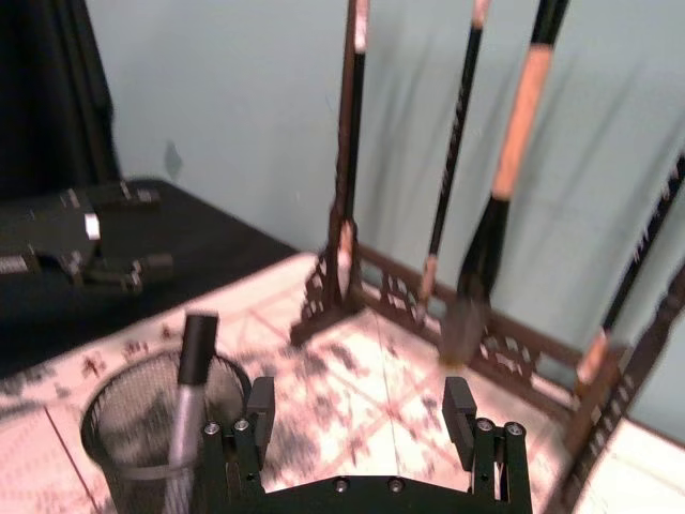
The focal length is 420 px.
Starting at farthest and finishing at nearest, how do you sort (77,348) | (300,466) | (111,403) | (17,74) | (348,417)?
(17,74) → (77,348) → (348,417) → (300,466) → (111,403)

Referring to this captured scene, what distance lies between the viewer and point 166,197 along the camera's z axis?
690mm

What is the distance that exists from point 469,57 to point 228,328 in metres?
0.330

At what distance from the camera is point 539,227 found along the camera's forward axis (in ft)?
1.229

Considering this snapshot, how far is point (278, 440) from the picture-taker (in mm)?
323

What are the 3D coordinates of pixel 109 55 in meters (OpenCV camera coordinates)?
(-0.450, -0.391, 0.802)

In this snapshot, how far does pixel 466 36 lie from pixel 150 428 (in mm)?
409

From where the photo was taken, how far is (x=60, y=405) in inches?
13.17

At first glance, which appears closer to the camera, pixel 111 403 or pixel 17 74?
pixel 111 403

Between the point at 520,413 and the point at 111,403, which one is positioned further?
the point at 520,413

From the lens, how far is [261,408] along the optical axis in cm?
15.1

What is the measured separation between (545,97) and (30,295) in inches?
21.15

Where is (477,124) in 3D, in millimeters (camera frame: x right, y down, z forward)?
(125, -124, 389)

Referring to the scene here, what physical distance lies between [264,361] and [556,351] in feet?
0.815

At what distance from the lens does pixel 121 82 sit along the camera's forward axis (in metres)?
0.804

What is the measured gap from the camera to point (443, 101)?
403mm

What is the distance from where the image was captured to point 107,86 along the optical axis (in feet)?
2.786
